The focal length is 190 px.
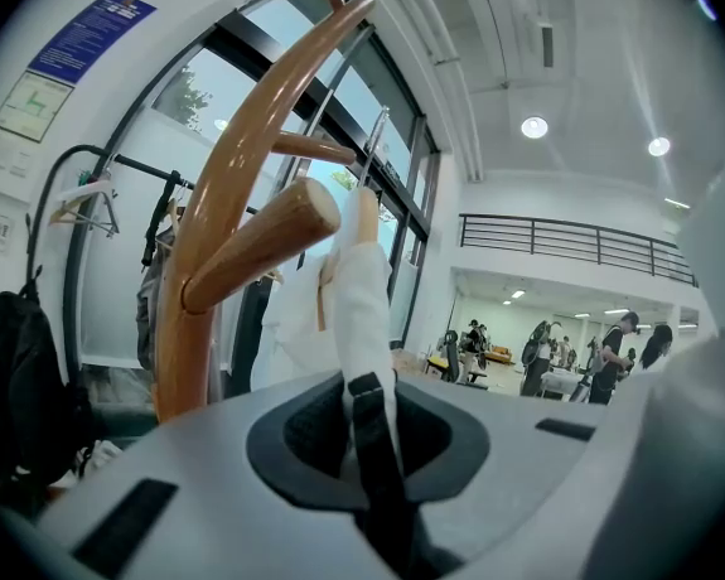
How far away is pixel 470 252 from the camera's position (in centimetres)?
382.5

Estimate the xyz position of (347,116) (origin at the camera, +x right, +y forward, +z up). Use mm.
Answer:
(-121, 1187, 1392)

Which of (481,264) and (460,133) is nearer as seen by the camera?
(460,133)

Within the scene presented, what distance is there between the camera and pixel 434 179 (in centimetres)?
323.3

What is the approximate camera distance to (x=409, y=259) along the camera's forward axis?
113.40 inches

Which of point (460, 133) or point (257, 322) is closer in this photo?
point (257, 322)

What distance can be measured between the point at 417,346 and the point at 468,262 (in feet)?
7.162

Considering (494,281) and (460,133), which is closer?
(460,133)

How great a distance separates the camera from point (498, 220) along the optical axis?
3.555 m

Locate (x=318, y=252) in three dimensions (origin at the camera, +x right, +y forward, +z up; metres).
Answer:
(-0.335, 1.403, 0.281)

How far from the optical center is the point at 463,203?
405.4 centimetres

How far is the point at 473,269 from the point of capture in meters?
3.762

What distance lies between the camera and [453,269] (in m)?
4.115

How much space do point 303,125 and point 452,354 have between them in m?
2.665

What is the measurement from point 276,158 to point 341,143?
0.605 m

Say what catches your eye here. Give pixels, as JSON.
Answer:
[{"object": "peg", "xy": [262, 238]}]

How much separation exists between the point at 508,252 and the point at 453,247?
119.7cm

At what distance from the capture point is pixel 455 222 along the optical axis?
12.417 feet
